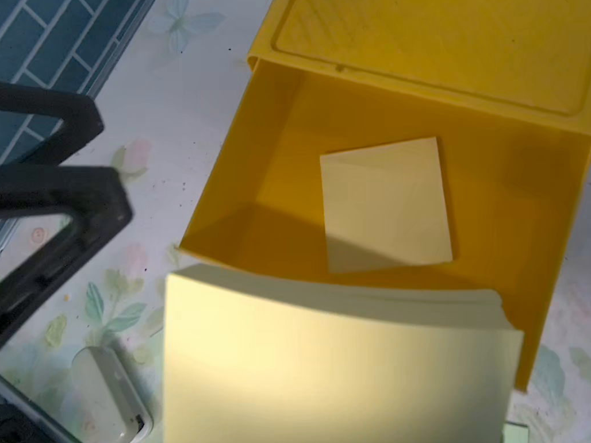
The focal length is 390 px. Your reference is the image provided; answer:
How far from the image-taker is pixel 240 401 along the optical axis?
0.234 ft

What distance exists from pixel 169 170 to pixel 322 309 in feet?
1.541

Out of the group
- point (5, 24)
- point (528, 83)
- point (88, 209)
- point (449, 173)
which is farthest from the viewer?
point (5, 24)

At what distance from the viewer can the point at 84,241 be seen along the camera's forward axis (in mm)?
109

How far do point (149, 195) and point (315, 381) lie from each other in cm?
47.2

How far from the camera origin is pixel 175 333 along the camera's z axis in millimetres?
77

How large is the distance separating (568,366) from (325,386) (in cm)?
36.7

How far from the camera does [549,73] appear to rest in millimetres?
184

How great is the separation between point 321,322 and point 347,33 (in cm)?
19.3

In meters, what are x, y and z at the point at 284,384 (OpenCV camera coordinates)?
(-0.002, 0.027, 0.068)

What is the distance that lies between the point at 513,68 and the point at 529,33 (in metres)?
0.021

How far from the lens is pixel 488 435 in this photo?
0.068 meters

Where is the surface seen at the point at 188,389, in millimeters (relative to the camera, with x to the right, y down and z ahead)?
(-21, 31, 76)

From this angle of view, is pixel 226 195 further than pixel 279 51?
Yes

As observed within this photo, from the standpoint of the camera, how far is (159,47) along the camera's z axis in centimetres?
57.2

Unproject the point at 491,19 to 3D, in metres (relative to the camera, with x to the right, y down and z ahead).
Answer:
(0.103, -0.098, 0.203)

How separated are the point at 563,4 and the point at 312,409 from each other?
0.745ft

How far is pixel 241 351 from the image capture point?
71 mm

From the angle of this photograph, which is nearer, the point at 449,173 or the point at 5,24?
the point at 449,173

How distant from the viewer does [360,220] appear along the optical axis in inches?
10.06

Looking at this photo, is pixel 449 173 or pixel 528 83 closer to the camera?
pixel 528 83

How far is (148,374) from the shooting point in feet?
1.394

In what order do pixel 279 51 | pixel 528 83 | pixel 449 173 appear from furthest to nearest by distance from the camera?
pixel 449 173 > pixel 279 51 > pixel 528 83
